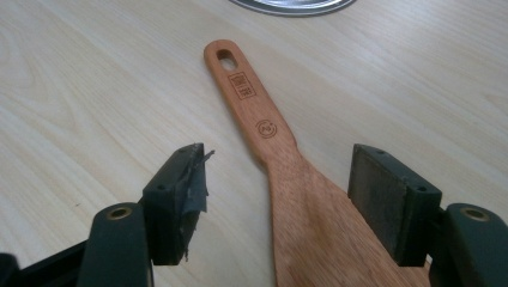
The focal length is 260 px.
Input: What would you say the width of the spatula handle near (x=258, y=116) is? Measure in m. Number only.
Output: 0.024
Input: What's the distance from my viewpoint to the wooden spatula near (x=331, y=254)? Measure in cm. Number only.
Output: 11.7
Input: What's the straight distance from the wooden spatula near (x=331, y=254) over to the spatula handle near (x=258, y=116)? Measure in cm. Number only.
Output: 7.8
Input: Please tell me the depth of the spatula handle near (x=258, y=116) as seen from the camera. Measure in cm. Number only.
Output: 14.6
